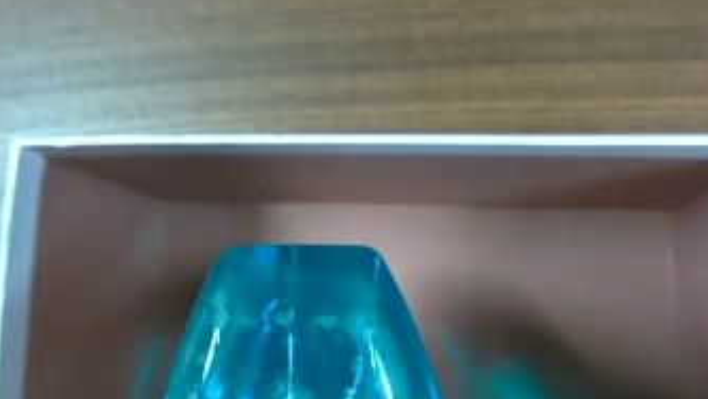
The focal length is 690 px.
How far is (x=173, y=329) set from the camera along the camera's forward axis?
0.259 m

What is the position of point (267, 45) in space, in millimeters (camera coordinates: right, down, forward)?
(-35, -61, 277)

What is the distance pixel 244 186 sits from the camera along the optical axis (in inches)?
9.04

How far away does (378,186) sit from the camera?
0.723 feet

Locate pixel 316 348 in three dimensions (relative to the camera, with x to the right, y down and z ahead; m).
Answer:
(-0.004, 0.017, 0.079)

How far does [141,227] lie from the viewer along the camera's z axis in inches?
9.89

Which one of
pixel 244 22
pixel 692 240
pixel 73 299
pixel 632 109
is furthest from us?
pixel 244 22

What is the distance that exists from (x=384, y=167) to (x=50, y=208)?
9.4 centimetres

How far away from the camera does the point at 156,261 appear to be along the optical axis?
26.3 centimetres

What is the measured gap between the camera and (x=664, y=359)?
23.3 cm

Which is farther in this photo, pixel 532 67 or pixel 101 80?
pixel 101 80

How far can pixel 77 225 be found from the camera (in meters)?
0.205

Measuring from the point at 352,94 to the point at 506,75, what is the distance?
0.187 ft

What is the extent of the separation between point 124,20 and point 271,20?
6.5 centimetres

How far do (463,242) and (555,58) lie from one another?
75 mm

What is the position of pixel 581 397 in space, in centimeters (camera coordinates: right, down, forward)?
(7.7, 6.7, 23.5)

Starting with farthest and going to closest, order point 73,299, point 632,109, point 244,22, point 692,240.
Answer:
point 244,22
point 632,109
point 692,240
point 73,299

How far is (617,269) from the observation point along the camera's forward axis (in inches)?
9.45

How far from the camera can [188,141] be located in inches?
6.87

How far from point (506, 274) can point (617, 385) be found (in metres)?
0.052

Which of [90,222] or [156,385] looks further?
[156,385]

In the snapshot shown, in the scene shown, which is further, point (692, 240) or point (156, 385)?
point (156, 385)

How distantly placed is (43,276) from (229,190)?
72mm
